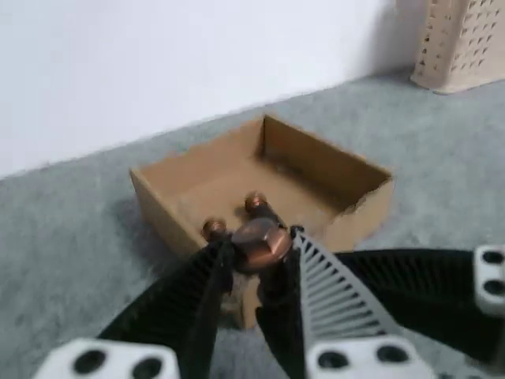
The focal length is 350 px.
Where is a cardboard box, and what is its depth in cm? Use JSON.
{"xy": [170, 190], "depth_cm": 33.8}
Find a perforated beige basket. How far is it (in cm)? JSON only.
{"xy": [465, 40], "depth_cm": 49.0}
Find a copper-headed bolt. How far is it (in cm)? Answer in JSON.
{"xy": [258, 239], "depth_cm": 11.2}
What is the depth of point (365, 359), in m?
0.069
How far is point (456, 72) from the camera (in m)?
0.514
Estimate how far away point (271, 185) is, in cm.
35.0
